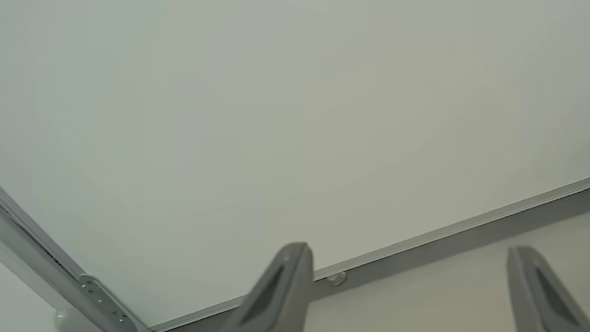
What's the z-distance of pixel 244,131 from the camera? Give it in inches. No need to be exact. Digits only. 31
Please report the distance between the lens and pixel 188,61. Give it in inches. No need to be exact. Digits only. 30
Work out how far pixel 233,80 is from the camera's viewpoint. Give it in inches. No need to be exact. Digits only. 30
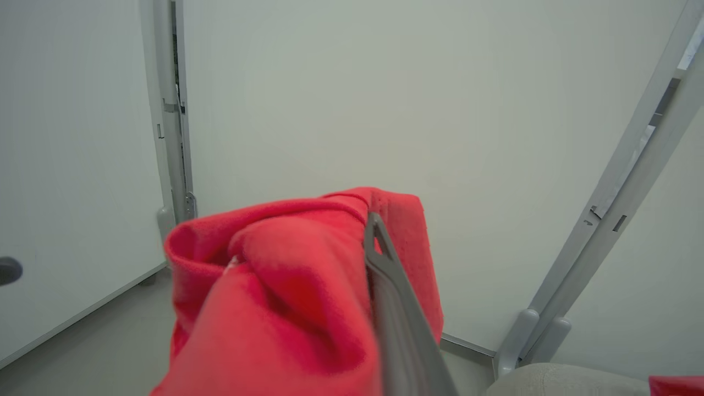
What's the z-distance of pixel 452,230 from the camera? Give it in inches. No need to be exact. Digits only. 24
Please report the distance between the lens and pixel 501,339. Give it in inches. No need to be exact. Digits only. 26
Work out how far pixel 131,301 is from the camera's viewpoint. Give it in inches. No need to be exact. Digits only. 29
